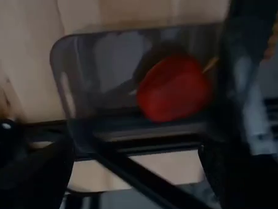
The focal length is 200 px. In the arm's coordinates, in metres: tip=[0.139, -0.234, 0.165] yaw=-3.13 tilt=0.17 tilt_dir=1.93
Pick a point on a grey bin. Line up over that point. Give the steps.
Grey bin: pixel (103, 68)
Where the gripper would land: (123, 62)
Gap right in the picture ≈ -0.027 m
Gap up in the picture ≈ -0.007 m
Picture right, in the arm's axes = (cos(yaw), sin(yaw)) = (cos(-3.13), sin(-3.13)) = (-1.000, -0.012)
Picture up, in the arm's axes = (-sin(yaw), cos(yaw)) = (0.012, -1.000)
Move = gap right × picture right + gap up × picture up = -0.027 × (-1.000, -0.012) + (-0.007) × (0.012, -1.000) = (0.027, 0.007) m
Goal = tip + move = (0.139, -0.234) + (0.027, 0.007) = (0.166, -0.227) m
Distance to move = √(0.027² + 0.007²) = 0.028 m
Lined up to begin with (within 0.02 m)? 0.028 ≥ 0.02, so no
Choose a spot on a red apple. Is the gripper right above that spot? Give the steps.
Red apple: pixel (175, 86)
Where the gripper would land: (123, 62)
Gap right in the picture ≈ 0.052 m
Gap up in the picture ≈ -0.011 m
Picture right, in the arm's axes = (cos(yaw), sin(yaw)) = (cos(-3.13), sin(-3.13)) = (-1.000, -0.012)
Picture up, in the arm's axes = (-sin(yaw), cos(yaw)) = (0.012, -1.000)
Move = gap right × picture right + gap up × picture up = 0.052 × (-1.000, -0.012) + (-0.011) × (0.012, -1.000) = (-0.052, 0.010) m
Goal = tip + move = (0.139, -0.234) + (-0.052, 0.010) = (0.087, -0.224) m
Distance to move = √((-0.052)² + 0.010²) = 0.053 m
Lined up (within 0.02 m)? 0.053 ≥ 0.02, so no
